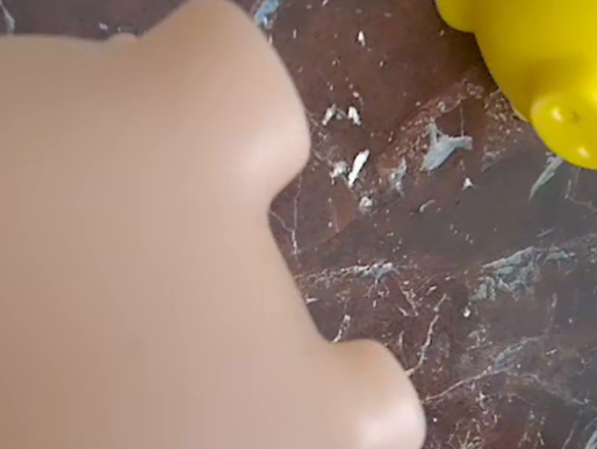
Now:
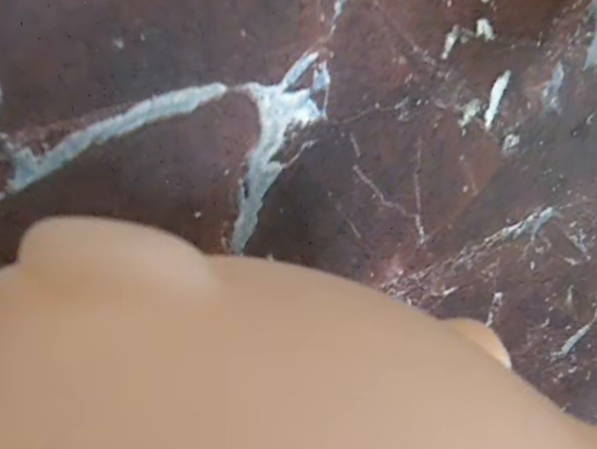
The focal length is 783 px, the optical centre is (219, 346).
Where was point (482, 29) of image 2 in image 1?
[352, 114]
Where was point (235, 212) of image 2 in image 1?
hidden
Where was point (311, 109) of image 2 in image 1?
hidden
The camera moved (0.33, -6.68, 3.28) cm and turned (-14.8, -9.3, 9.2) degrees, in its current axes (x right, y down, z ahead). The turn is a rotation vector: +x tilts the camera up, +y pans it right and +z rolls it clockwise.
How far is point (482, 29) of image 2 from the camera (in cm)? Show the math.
In image 1: (352, 114)
Lens distortion: small, but non-square pixels can throw off triangulation
Depth by eye ≈ 17.0 cm
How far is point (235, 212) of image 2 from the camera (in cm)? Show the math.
In image 1: hidden, so can't triangulate
Depth by eye ≈ 15.4 cm
